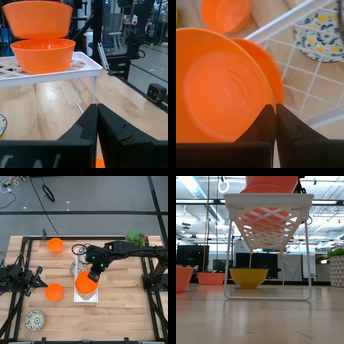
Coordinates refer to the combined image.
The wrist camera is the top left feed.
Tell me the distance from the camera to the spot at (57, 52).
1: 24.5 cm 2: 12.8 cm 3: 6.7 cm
1

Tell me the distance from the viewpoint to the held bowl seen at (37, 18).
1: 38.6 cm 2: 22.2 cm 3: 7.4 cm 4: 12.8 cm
2

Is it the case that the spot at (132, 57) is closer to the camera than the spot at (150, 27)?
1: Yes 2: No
1

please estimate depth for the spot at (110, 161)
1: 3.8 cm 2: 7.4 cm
2

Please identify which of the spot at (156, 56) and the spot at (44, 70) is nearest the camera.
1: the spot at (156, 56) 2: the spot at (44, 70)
2

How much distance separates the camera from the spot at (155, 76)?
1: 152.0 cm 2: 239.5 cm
2

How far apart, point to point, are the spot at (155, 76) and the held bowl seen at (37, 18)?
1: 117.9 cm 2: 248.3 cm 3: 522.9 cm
2

